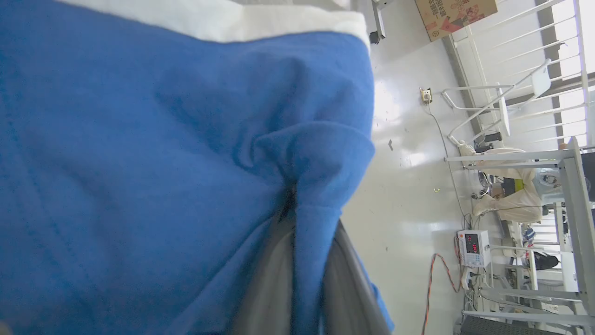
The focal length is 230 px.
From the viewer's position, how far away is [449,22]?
1794 millimetres

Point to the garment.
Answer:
[140, 162]
